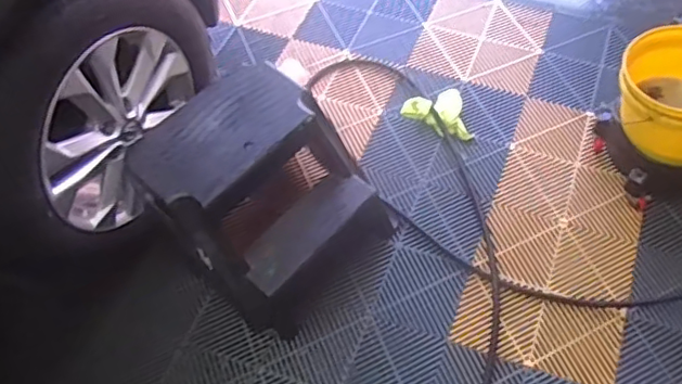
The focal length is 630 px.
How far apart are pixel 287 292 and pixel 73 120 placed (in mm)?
606

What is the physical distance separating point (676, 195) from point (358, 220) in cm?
82.3

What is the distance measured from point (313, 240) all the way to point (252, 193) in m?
0.380

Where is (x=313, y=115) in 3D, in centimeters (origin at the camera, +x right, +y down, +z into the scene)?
(-5.6, -17.0, 141.6)

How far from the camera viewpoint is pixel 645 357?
1408mm

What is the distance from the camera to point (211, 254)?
1.438 metres

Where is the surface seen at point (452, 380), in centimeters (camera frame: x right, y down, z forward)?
(26.0, 43.2, 146.1)

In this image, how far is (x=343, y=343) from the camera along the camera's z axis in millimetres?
1556

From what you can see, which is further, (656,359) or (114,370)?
(114,370)

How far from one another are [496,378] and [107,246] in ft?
3.085

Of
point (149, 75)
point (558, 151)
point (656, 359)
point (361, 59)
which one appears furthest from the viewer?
point (361, 59)

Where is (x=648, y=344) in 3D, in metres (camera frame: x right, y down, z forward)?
(0.723, 0.361, 1.417)

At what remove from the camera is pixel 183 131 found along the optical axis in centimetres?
142.6

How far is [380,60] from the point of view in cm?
201.9

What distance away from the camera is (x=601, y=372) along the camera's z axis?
1.421 metres

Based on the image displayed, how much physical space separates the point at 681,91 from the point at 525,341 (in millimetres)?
782

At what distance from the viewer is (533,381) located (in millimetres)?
1432

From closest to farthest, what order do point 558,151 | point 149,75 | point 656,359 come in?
1. point 656,359
2. point 149,75
3. point 558,151

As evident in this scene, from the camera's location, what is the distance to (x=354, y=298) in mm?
1596

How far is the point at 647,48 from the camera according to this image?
1525mm

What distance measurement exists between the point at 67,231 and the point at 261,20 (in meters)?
1.059

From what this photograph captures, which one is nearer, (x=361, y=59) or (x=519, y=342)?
(x=519, y=342)

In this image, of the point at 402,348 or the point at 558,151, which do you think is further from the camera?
the point at 558,151
